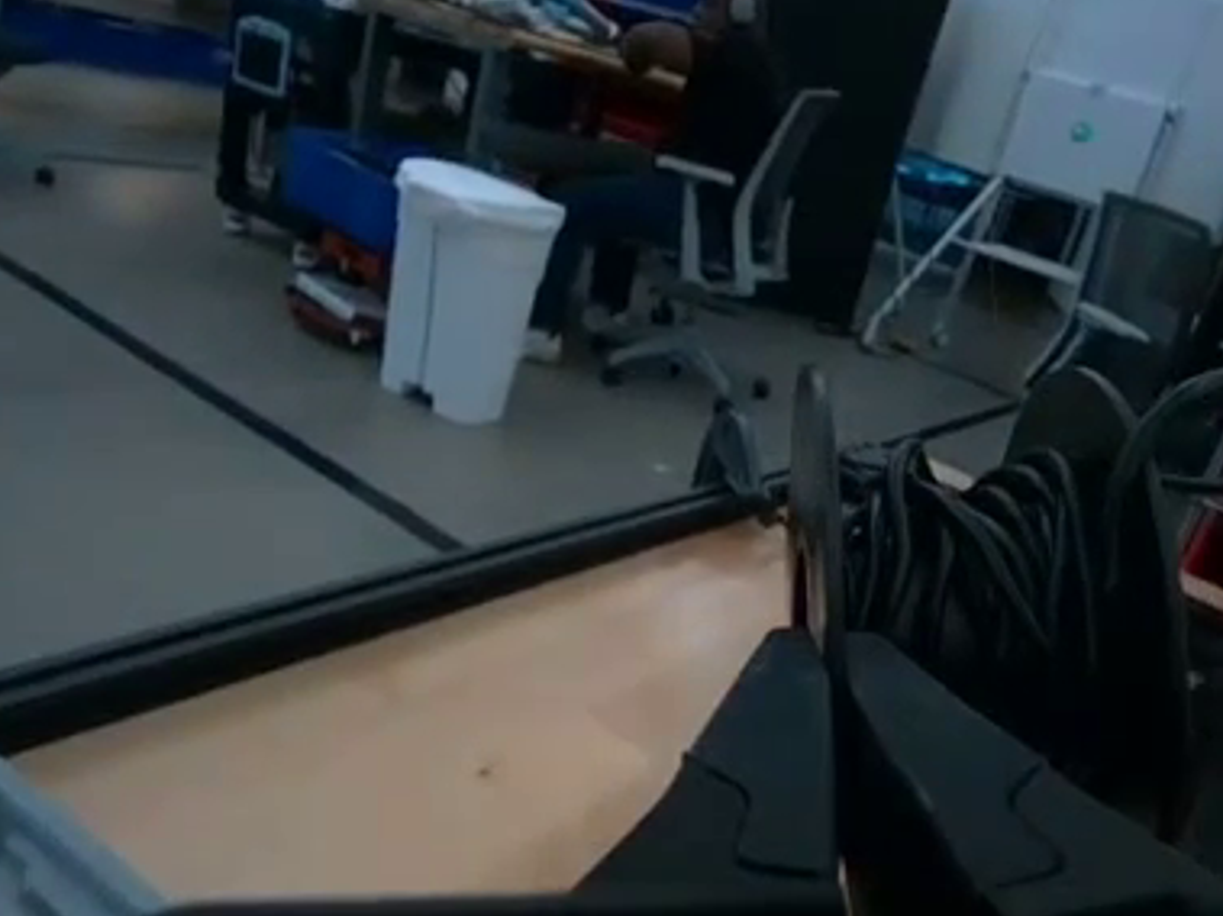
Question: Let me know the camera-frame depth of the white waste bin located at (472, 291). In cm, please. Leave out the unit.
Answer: 277.5

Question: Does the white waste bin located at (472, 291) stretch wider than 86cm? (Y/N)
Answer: N

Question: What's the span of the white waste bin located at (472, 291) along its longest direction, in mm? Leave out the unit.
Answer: 627

